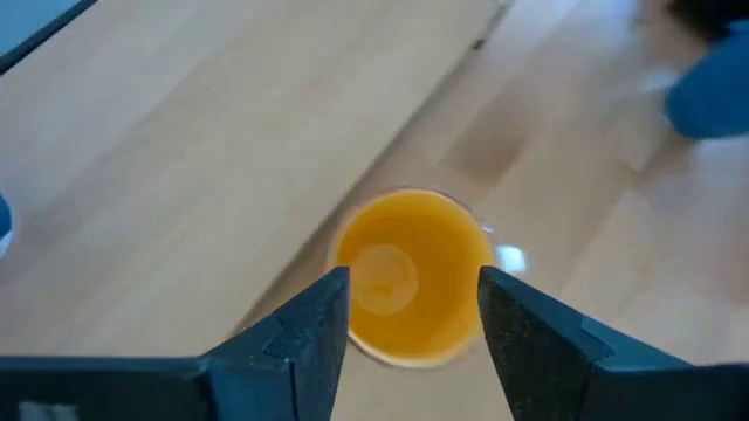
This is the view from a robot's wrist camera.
Query: Measure the sideways offset of the blue mug at pixel (6,227) from the jaws. Give it in mm.
Result: Left: 209 millimeters
Query: By how much should the gripper move forward to bring its tips level with the blue mug at pixel (6,227) (mm)?
Result: 88 millimeters
